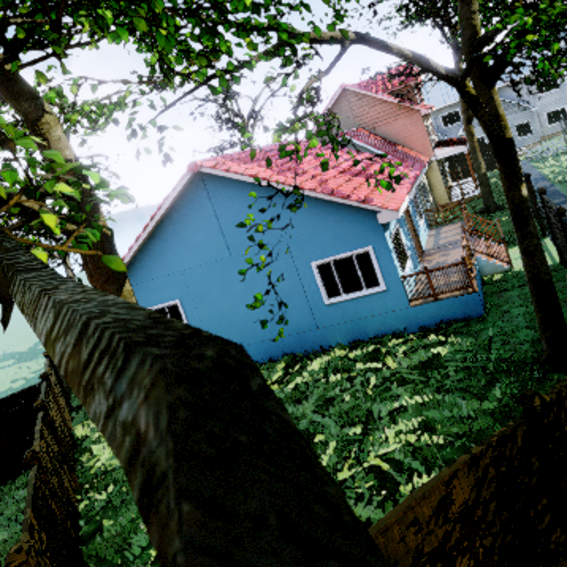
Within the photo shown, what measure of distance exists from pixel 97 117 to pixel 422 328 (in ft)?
35.1

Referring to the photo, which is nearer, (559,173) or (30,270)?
(30,270)

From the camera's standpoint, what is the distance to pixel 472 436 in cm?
983

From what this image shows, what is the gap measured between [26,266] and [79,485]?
14377mm

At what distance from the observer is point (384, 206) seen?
14.2 m

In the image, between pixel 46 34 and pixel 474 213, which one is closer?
pixel 46 34

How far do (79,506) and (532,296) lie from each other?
37.2 ft

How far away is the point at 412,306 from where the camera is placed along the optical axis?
49.8 ft

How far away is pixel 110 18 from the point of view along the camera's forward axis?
3991 millimetres

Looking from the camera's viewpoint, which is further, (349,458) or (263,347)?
(263,347)

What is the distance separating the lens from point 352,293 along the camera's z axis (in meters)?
15.7

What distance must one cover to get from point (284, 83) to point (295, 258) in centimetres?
1029

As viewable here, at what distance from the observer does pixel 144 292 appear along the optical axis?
18240mm

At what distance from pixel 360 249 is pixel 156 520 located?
14.8 metres

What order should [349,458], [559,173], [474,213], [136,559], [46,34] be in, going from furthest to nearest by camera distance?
1. [559,173]
2. [474,213]
3. [349,458]
4. [136,559]
5. [46,34]

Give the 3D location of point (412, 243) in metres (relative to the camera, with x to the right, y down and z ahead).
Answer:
(4.83, -1.57, 18.58)

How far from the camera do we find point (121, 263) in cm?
290

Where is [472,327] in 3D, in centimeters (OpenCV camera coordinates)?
(530, 114, 1420)

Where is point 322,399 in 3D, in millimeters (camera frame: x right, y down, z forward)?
(1029, 2846, 13459)

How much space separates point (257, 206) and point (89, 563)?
9527mm

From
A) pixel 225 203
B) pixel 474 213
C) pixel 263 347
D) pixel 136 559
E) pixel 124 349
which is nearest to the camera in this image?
pixel 124 349

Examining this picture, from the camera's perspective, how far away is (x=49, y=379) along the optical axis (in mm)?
16228

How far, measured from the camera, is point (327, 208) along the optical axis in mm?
15007
